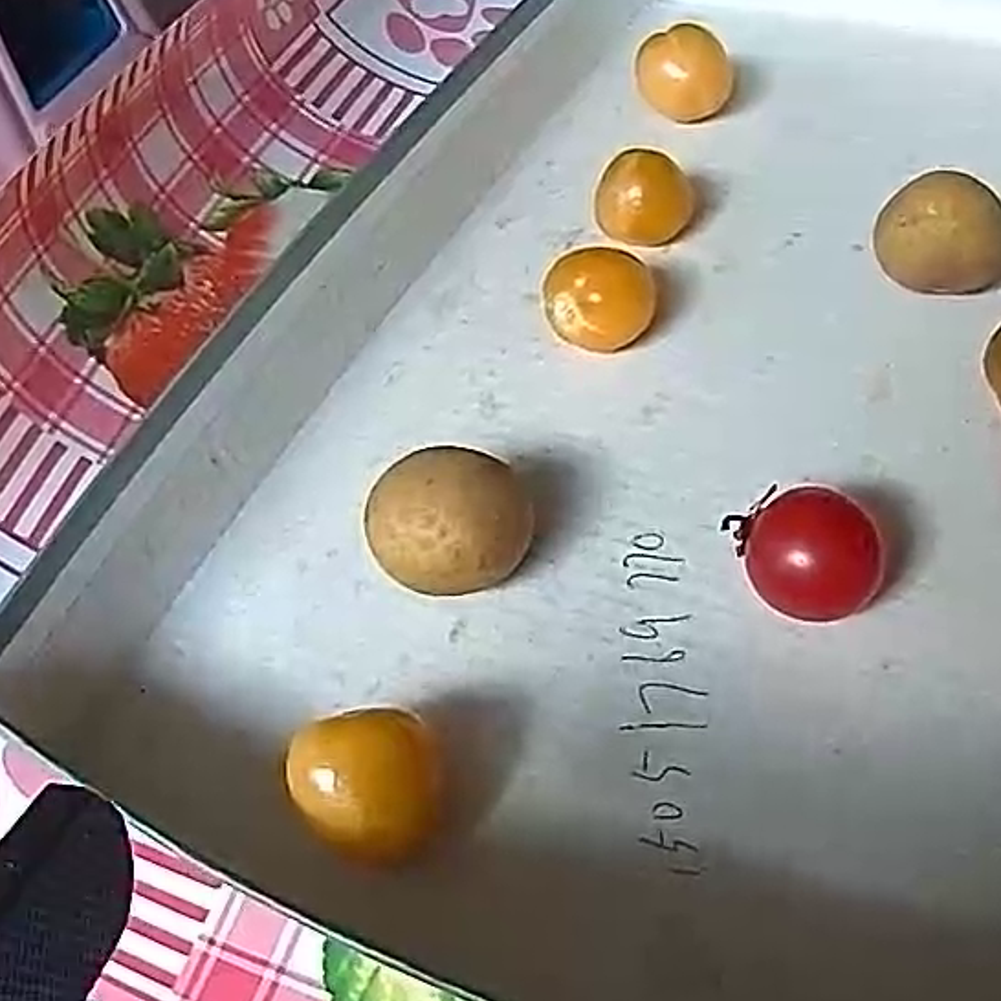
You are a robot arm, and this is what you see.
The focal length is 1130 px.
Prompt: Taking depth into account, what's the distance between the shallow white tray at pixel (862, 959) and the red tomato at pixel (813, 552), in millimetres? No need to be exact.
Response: Around 62 millimeters

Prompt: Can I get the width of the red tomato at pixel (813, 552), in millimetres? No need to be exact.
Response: Around 22 millimeters

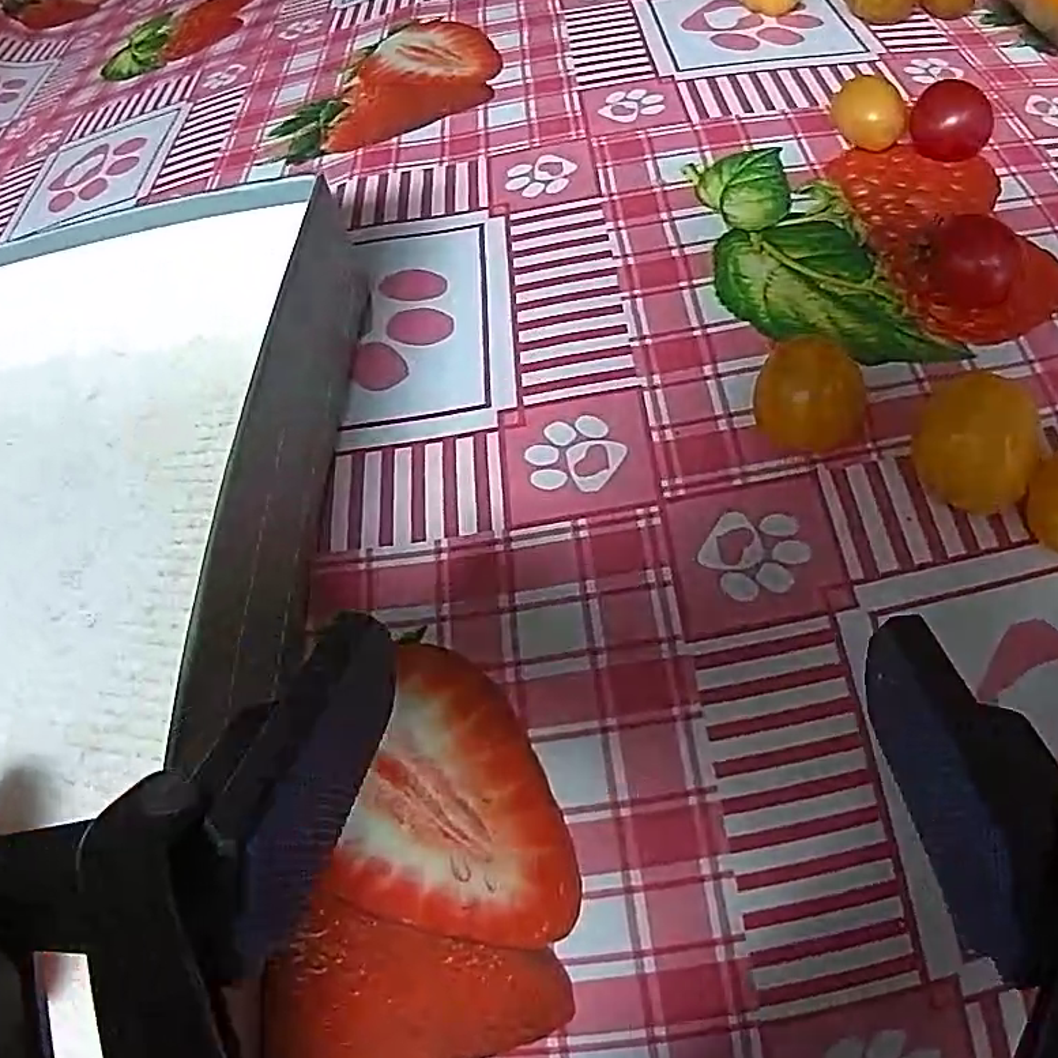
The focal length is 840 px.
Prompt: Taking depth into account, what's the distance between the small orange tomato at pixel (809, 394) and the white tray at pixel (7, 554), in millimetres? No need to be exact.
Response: Around 184 millimeters

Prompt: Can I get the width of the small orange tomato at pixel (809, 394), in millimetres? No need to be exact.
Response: Around 21 millimeters

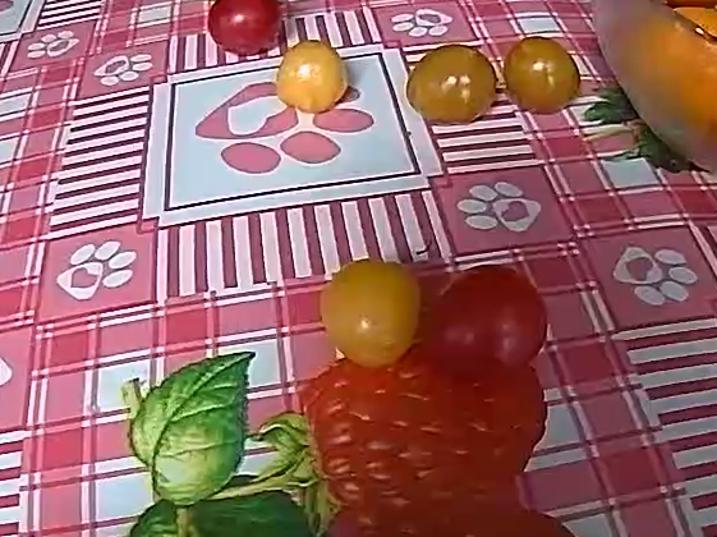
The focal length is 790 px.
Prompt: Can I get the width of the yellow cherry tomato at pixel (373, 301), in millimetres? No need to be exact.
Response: Around 19 millimeters

